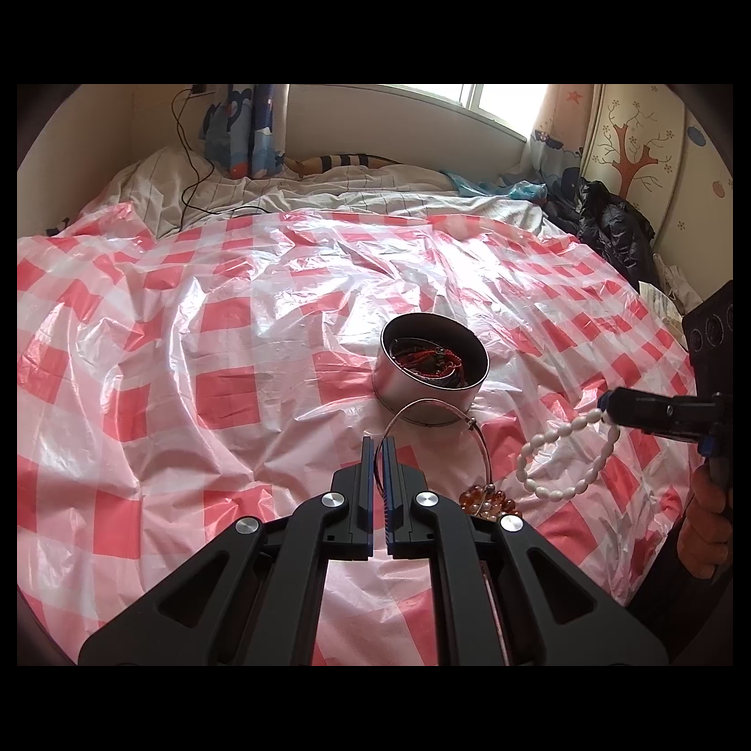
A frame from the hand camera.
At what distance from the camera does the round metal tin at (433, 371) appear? 243 millimeters.
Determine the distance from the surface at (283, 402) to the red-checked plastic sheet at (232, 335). It comes to 95 millimeters.
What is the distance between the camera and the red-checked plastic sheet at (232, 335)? About 246 millimeters from the camera.
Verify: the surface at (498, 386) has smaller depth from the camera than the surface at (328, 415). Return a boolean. False
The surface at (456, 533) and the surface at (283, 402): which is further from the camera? The surface at (283, 402), I'd say.
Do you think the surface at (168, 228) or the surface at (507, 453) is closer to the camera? Looks like the surface at (507, 453).
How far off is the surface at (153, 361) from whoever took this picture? About 203 millimeters from the camera.
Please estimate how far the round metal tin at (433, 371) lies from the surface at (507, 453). Close to 100 millimeters.
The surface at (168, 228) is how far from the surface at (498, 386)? About 717 millimeters.
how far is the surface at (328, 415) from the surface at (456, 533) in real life Best guess: 162 millimeters.
